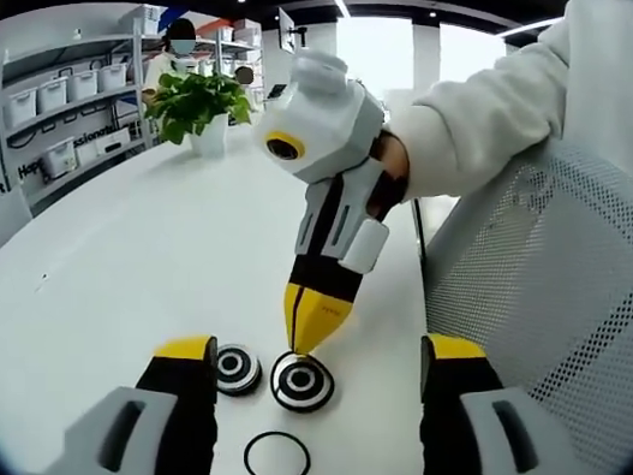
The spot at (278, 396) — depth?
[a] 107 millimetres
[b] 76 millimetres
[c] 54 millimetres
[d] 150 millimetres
[d] 150 millimetres

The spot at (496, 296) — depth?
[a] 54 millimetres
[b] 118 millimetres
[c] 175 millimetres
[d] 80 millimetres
[c] 175 millimetres

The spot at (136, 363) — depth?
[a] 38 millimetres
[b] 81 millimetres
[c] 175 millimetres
[c] 175 millimetres

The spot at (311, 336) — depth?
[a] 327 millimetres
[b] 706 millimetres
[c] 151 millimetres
[c] 151 millimetres

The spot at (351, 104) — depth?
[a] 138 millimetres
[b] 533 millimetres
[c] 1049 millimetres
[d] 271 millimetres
[a] 138 millimetres

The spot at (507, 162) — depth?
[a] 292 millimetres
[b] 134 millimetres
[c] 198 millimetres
[c] 198 millimetres

